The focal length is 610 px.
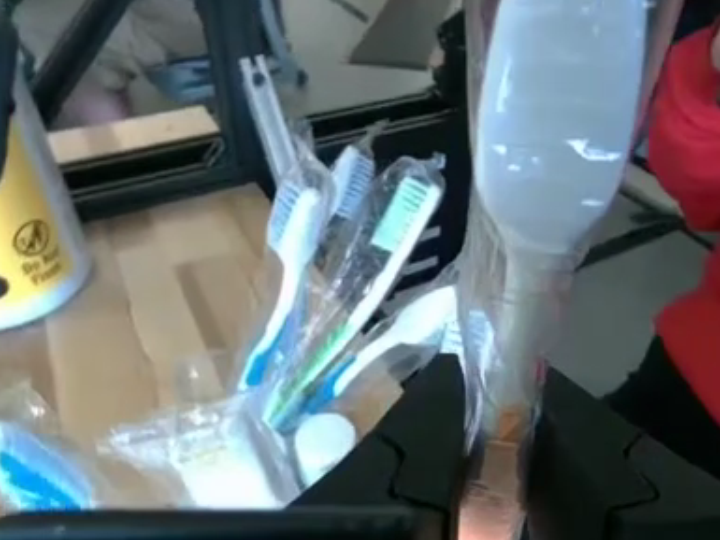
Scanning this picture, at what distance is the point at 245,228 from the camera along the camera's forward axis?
0.513 m

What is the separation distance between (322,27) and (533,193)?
3.489 m

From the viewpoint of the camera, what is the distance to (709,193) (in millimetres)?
605

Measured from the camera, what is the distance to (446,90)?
24.86 inches

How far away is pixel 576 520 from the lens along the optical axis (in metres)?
0.067

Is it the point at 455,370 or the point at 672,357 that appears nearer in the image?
the point at 455,370

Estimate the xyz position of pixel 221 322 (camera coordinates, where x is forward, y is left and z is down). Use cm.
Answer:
(42.7, 9.3, 3.6)

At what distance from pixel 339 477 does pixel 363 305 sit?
0.553 ft

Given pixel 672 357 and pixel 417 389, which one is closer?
pixel 417 389

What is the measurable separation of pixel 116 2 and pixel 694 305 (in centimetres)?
53.1

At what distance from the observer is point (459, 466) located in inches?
2.82

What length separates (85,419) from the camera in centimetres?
36.6

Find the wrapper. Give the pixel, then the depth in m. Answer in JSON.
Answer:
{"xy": [485, 453], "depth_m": 0.080}

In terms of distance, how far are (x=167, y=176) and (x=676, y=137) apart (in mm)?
484

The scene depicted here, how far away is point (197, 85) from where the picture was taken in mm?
1788

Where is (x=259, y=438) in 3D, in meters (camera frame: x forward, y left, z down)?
(0.239, 0.038, 0.065)

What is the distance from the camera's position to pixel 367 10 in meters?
3.538

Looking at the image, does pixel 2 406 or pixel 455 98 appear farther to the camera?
pixel 455 98
